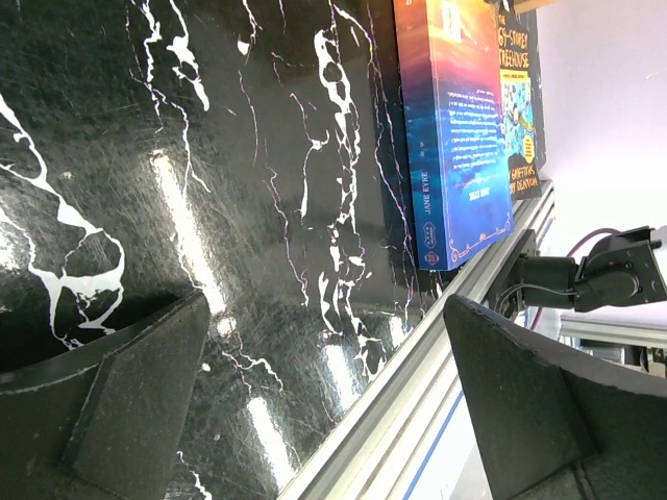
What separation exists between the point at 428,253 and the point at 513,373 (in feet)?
0.66

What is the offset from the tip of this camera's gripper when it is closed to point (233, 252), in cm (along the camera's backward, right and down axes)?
(-2.0, -4.0, -2.0)

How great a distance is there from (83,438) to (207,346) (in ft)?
0.28

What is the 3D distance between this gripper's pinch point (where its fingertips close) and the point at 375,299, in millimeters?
112

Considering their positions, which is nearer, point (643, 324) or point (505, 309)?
point (505, 309)

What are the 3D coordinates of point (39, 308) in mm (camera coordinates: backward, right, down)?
(-114, -84, 16)

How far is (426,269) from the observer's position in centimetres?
30.1

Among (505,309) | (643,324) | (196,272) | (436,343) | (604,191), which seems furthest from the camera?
(643,324)

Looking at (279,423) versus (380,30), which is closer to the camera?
(279,423)

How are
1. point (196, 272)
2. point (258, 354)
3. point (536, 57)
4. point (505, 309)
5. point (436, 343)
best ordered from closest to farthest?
1. point (196, 272)
2. point (258, 354)
3. point (436, 343)
4. point (505, 309)
5. point (536, 57)

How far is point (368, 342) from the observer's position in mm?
252

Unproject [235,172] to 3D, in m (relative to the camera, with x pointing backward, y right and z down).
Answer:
(-0.169, -0.042, -0.034)

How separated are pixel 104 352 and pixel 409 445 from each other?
261 millimetres

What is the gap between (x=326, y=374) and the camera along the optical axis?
220 millimetres

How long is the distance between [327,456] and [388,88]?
23.2 cm

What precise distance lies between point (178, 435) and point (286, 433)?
8.5 centimetres

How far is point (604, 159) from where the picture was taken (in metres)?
0.67

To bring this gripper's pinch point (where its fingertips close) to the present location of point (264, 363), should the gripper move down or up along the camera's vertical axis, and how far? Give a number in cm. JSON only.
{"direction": "down", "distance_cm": 3.0}

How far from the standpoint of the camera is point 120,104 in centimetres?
13.1

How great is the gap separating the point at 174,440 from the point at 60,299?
0.174ft

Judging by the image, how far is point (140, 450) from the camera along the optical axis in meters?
0.10

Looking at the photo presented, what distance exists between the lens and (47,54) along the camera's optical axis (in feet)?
0.38

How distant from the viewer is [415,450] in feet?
1.01

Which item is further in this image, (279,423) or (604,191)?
(604,191)

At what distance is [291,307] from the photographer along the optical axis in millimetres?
197

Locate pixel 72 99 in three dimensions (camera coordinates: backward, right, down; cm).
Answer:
(-12.0, -7.9, -4.6)

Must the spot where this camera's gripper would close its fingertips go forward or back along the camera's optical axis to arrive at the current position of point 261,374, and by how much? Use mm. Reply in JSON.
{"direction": "forward", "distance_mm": 32}
